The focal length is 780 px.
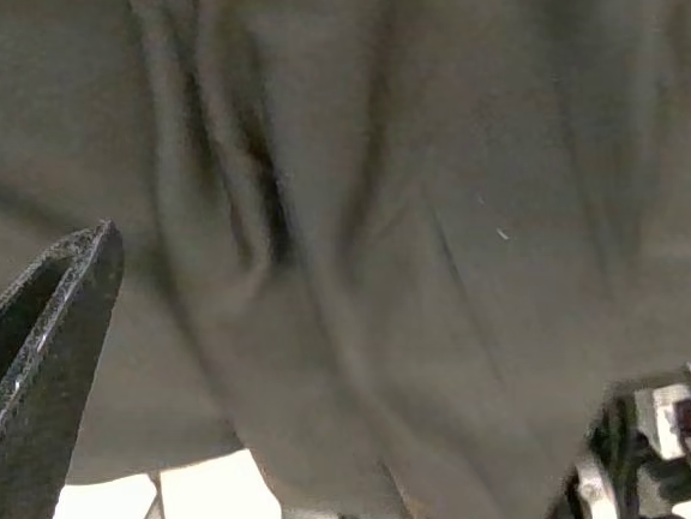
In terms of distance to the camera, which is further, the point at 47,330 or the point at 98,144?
the point at 98,144

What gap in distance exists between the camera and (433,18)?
0.142 meters

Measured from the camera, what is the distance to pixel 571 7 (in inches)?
5.61

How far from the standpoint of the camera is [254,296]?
16.3 centimetres

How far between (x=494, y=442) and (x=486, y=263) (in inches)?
1.49

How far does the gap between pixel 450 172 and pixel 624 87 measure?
3.6 centimetres

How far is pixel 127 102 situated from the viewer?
0.465 ft

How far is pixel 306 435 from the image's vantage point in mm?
180

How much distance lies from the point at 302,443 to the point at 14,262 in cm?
7.4

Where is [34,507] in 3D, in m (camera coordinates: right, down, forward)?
(-0.038, 0.030, 0.095)

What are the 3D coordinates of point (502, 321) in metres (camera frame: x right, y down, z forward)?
(0.034, 0.013, 0.169)

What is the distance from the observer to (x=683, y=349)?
7.20 inches

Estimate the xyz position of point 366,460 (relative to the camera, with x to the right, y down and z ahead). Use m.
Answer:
(0.005, 0.047, 0.180)

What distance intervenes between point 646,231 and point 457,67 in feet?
0.179

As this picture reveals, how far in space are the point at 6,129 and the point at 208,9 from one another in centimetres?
4.2

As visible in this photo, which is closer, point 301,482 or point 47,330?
point 47,330

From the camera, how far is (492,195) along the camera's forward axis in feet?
0.514

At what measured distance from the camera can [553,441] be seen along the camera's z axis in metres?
0.167

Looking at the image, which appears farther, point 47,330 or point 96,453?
point 96,453

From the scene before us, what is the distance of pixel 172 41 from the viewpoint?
0.139m

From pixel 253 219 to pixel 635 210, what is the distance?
7.8 centimetres
